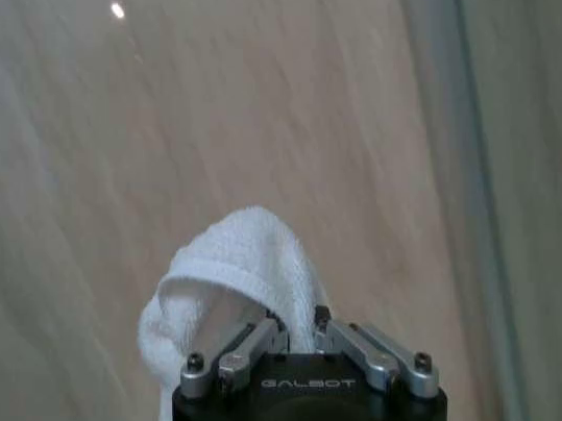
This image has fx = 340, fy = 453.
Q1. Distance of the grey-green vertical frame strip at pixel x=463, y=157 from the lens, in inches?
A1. 14.8 inches

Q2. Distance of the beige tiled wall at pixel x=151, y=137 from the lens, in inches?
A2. 11.2 inches

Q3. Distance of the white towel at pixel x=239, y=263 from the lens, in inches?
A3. 7.1 inches

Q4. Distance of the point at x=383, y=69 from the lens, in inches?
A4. 13.3 inches

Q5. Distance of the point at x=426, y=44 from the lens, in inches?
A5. 13.7 inches

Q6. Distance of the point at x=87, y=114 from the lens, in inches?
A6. 10.6 inches

